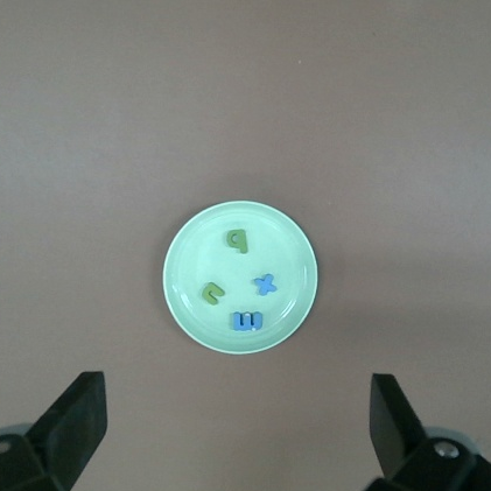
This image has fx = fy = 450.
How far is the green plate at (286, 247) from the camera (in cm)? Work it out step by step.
Actual span ≈ 20.0 cm
Edges: (162, 277), (317, 277)
Span in the image = 317 - 162 = 155 px
Depth = focal length × actual span / span in the image = 450 × 20.0 / 155 = 58.1 cm
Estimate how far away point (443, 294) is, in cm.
64.0
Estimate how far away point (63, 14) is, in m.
0.573
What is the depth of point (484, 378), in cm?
65.3
